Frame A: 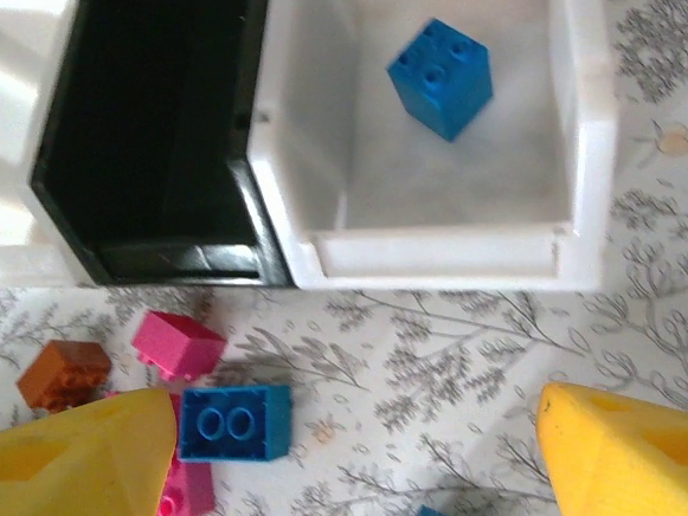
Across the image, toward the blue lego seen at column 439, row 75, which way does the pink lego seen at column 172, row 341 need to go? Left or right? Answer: right
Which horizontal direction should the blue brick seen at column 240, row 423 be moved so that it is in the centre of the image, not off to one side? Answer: right
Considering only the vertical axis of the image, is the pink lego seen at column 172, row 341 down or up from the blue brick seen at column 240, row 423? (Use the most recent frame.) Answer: up
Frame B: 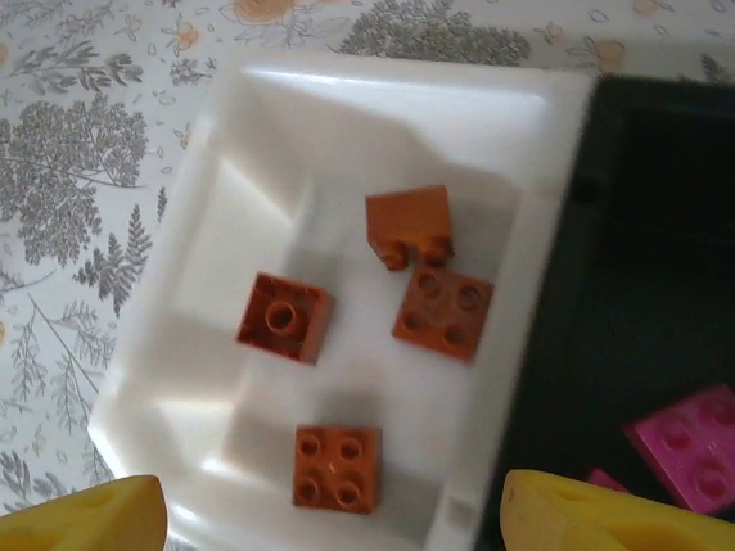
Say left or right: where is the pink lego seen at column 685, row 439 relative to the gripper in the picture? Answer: right
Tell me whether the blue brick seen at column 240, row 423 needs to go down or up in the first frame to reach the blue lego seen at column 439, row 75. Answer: up
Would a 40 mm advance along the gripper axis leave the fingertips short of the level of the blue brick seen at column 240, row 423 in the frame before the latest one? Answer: yes
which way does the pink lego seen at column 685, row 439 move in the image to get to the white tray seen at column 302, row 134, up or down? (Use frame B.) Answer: up
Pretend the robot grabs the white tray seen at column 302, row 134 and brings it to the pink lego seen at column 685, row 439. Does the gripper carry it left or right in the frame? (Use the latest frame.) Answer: right
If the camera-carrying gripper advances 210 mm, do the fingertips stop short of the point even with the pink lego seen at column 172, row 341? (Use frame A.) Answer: no
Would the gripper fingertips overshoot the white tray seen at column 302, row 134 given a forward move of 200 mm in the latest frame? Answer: yes
